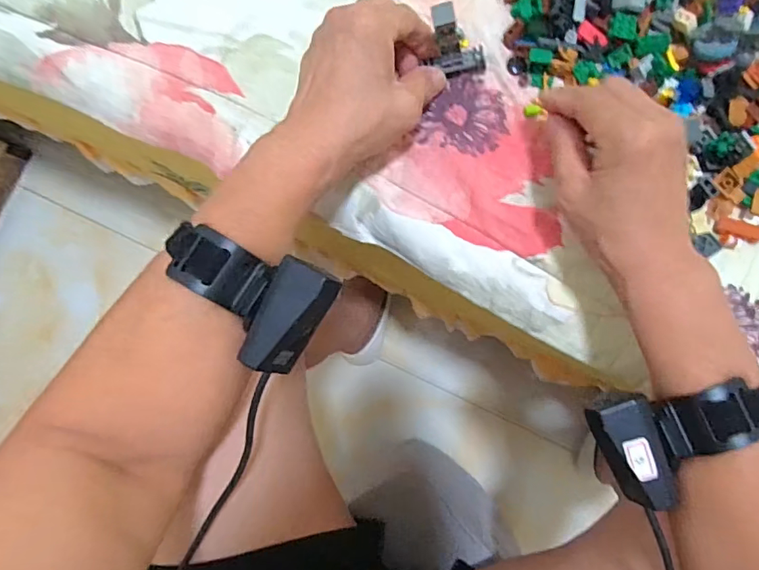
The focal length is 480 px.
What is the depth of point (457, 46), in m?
0.324
